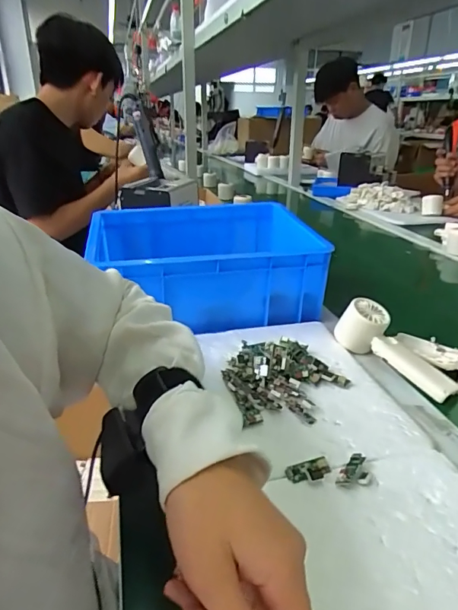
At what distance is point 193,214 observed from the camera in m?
0.770

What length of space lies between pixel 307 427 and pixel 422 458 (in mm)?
105

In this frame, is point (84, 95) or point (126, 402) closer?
point (126, 402)

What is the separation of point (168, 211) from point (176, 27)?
4.586 ft

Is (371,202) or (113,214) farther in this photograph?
(371,202)

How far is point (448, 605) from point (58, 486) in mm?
256

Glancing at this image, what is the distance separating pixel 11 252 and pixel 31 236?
0.095 ft

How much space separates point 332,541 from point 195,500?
0.131 meters

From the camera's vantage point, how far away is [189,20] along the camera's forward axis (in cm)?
138.9

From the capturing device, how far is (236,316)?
0.614 meters

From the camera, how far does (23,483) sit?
24.8cm

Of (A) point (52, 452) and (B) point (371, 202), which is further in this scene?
(B) point (371, 202)

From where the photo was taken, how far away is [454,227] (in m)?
1.001

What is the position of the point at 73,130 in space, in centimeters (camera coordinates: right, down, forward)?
(-42.4, -47.6, 118.2)

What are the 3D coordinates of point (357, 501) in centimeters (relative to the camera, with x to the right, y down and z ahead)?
(10.3, 15.8, 34.8)

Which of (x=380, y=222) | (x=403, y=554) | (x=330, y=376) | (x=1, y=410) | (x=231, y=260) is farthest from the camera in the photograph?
(x=380, y=222)

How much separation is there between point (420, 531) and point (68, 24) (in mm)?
1242

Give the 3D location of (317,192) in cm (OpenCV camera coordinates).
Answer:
(33.0, -42.1, 161.7)

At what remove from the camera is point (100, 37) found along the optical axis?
3.628 feet

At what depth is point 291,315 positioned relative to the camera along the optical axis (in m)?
0.629

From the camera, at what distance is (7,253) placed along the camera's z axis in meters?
0.256

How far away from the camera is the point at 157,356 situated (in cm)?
33.3

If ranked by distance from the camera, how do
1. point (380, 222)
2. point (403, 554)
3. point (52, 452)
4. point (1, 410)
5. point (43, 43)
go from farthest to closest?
point (380, 222) > point (43, 43) > point (403, 554) > point (52, 452) > point (1, 410)
